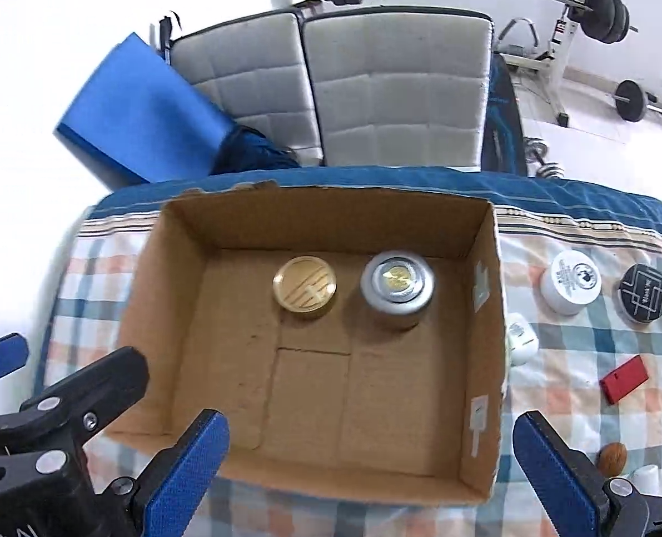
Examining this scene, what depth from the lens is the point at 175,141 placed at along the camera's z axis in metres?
0.718

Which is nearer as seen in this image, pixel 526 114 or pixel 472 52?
pixel 472 52

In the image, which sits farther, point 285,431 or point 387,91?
point 387,91

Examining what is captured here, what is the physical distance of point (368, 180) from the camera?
42.5 cm

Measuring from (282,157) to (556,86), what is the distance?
1678 mm

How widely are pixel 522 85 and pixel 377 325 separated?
77.97 inches

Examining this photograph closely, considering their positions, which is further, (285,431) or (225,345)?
(225,345)

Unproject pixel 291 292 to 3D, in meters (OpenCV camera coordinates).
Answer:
(-0.040, 0.023, 0.342)

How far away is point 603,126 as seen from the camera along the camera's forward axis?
1366 millimetres

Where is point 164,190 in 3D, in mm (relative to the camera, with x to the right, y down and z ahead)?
(-268, -131, 498)

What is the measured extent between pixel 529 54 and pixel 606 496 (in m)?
2.238

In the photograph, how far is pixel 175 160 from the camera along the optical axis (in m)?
0.726

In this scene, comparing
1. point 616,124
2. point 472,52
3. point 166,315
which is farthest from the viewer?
point 616,124

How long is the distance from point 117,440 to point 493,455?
0.303 m

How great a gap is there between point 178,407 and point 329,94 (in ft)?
2.121

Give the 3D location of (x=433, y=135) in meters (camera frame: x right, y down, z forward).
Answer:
(0.229, -0.318, 0.733)

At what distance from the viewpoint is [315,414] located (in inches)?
12.19

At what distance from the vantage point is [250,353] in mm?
348

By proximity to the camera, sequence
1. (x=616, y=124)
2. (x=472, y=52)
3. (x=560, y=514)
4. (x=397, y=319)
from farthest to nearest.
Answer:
(x=616, y=124)
(x=472, y=52)
(x=397, y=319)
(x=560, y=514)

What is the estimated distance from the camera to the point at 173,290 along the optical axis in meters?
0.347

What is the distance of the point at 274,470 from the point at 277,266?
0.222 meters

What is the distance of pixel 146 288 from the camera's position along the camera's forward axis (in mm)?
306

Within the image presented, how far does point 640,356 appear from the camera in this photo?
26.4 centimetres
